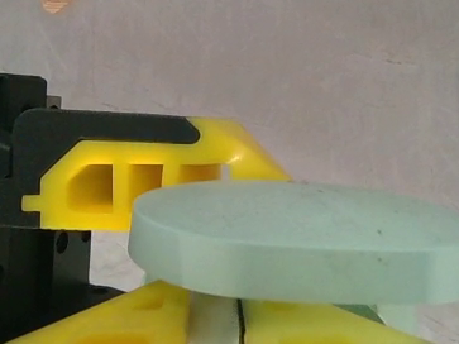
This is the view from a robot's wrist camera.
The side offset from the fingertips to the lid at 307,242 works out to 0.012 m right.
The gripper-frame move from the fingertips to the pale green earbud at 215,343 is 0.000 m right, 0.001 m down and 0.008 m back.
